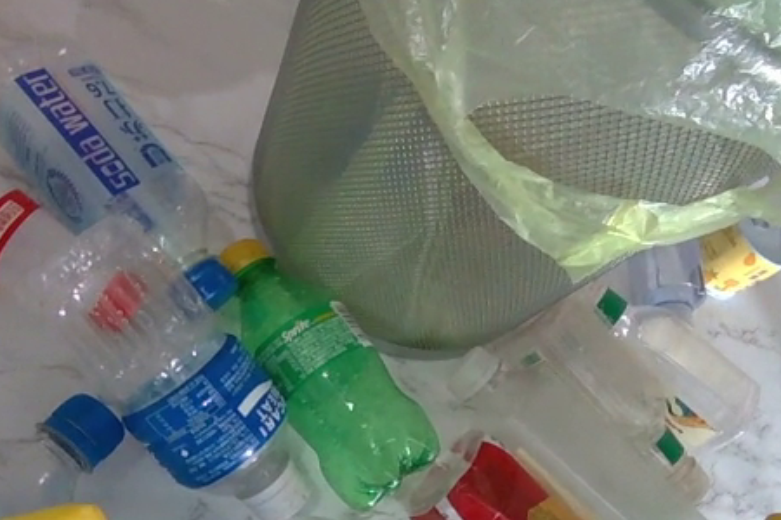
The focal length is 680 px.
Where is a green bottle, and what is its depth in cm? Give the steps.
Location: (368, 432)
Edges: (233, 245), (400, 480)
Size in pixels = sqrt((400 - 233)^2 + (480 - 245)^2) = 288 px
True size: about 15.8 cm
Depth = focal length * true size / size in pixels = 680 * 15.8 / 288 = 37.3 cm
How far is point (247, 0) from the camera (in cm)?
49.6
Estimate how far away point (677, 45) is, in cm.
17.9
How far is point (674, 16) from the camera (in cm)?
17.5
